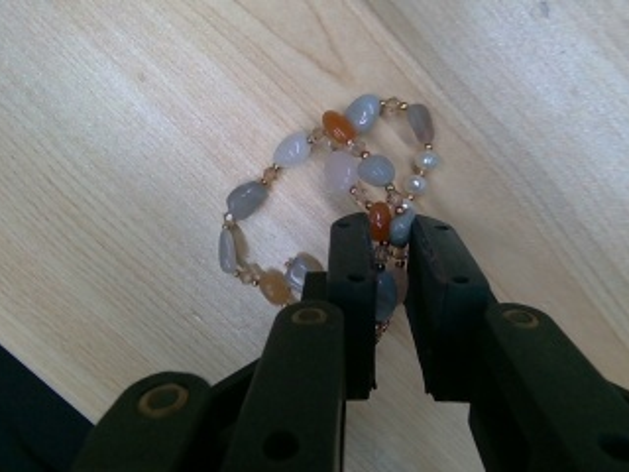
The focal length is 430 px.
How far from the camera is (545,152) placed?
11.0 cm

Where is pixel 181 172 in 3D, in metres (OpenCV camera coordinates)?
(-0.037, -0.018, 0.124)

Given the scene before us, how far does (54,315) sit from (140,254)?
35 millimetres

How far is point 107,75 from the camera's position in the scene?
0.122 m

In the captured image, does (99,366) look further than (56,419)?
No

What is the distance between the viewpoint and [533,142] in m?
0.110

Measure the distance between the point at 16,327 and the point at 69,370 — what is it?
0.021 meters

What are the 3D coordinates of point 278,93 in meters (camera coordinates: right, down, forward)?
(-0.009, -0.038, 0.116)

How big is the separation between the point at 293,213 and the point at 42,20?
0.085m

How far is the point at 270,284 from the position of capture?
127mm

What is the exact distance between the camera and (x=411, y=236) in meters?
0.099

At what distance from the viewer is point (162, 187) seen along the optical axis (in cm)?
12.6

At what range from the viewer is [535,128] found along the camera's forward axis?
0.357 feet

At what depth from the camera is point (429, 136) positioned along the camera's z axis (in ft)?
0.370

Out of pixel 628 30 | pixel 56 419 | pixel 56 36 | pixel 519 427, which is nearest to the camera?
pixel 519 427

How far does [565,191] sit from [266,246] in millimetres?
85

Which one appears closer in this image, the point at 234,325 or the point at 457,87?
the point at 457,87

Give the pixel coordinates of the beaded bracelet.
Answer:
[343, 168]
